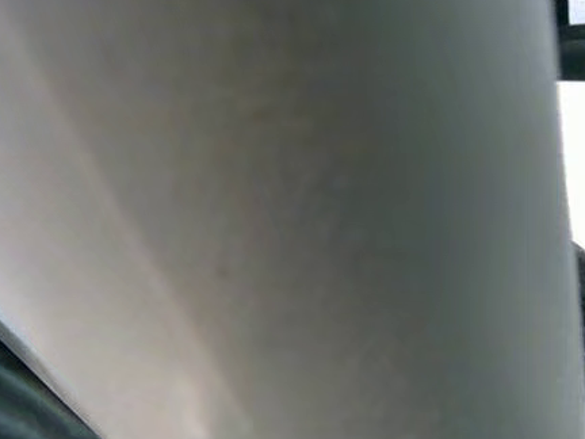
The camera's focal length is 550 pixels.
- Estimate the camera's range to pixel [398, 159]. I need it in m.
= 0.045
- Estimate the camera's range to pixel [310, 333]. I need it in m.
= 0.050
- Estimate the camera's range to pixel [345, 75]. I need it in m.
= 0.043
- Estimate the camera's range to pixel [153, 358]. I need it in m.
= 0.056
